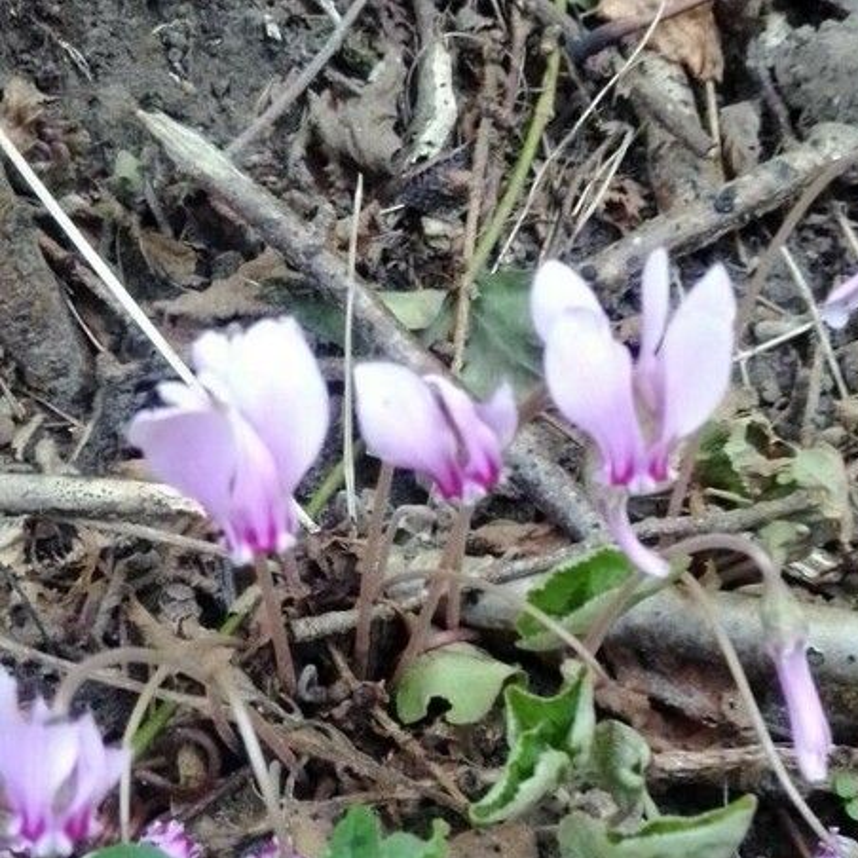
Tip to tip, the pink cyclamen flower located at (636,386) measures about 51 millimeters.
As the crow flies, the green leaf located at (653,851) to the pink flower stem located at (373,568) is 87 millimeters.
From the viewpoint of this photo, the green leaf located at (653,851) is 395 millimeters away.
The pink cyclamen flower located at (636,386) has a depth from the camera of 392 millimeters.
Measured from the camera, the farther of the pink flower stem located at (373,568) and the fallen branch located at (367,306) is the fallen branch.
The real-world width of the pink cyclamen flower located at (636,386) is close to 29 millimeters.
